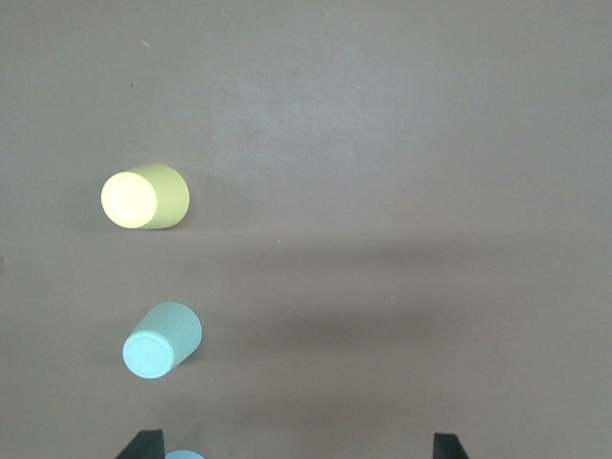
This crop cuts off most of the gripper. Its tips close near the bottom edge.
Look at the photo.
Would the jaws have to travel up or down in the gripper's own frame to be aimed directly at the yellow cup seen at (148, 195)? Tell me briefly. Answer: Shift up.
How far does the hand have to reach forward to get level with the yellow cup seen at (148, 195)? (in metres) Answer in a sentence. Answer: The remaining forward travel before the fingers are even with the yellow cup seen at (148, 195) is 0.310 metres.
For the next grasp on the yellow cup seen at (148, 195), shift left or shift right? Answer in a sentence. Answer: To line up with the yellow cup seen at (148, 195), the gripper must shift left.
